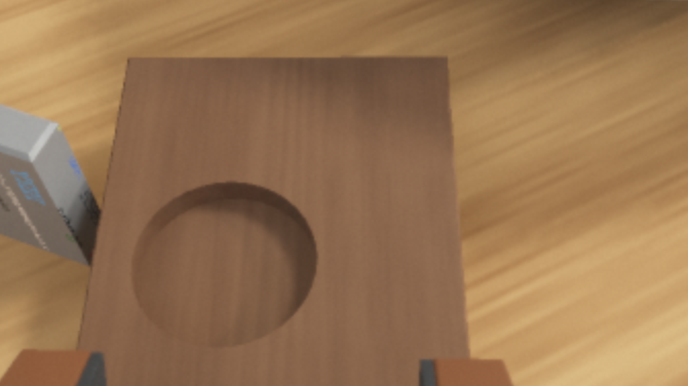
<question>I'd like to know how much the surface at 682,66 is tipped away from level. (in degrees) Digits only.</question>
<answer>0</answer>
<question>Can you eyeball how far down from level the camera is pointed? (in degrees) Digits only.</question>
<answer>58</answer>
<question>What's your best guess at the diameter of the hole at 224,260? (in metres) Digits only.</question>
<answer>0.030</answer>
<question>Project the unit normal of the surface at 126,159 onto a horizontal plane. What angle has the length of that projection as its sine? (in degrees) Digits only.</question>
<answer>0</answer>
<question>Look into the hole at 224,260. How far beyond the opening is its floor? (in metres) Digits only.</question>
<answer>0.006</answer>
